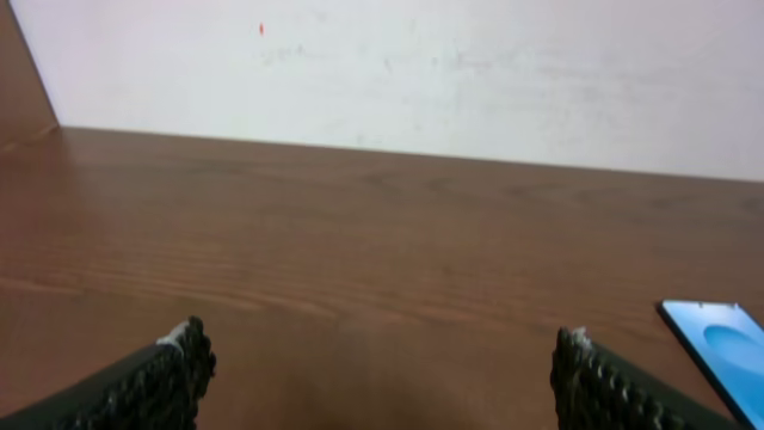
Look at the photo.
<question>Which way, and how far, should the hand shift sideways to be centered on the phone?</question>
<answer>right: 277 mm</answer>
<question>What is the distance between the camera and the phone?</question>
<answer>317 mm</answer>
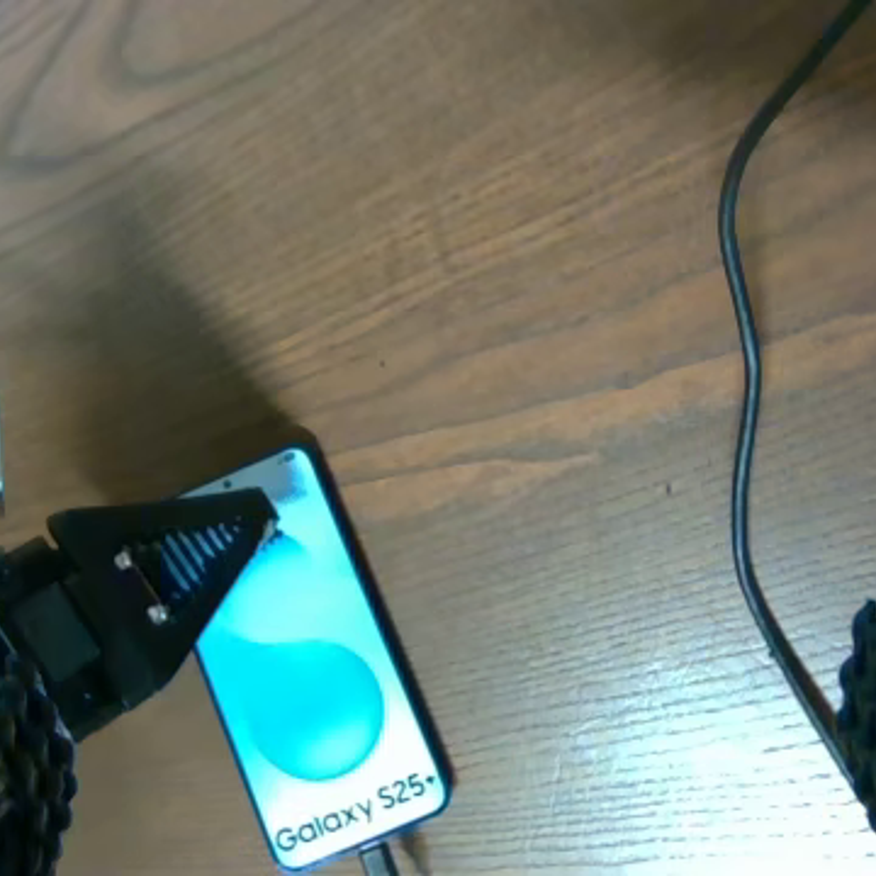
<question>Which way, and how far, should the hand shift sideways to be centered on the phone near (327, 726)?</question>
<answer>left: 42 mm</answer>
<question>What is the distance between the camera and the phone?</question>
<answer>324 mm</answer>
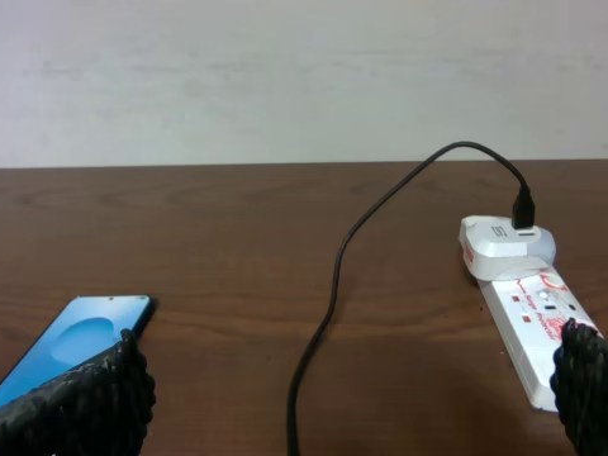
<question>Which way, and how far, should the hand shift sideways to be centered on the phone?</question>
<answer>left: 208 mm</answer>
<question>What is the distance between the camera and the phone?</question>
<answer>322 mm</answer>
